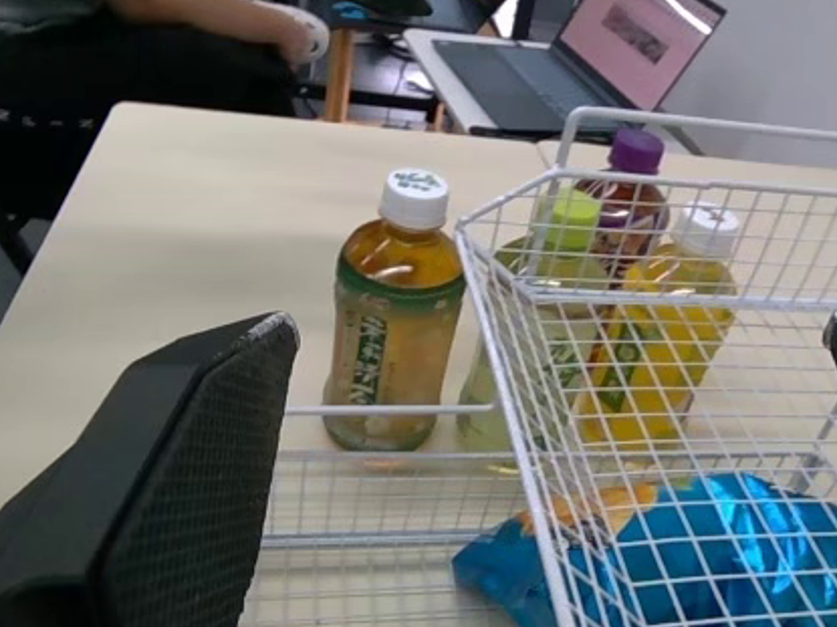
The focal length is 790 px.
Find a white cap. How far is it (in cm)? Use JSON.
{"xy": [416, 194], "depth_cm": 34.0}
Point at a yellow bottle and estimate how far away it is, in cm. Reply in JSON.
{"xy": [650, 365], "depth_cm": 37.9}
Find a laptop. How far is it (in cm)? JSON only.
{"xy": [640, 27], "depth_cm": 115.0}
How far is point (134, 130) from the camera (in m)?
0.631
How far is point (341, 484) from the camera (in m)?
0.386
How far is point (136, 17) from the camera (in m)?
1.061
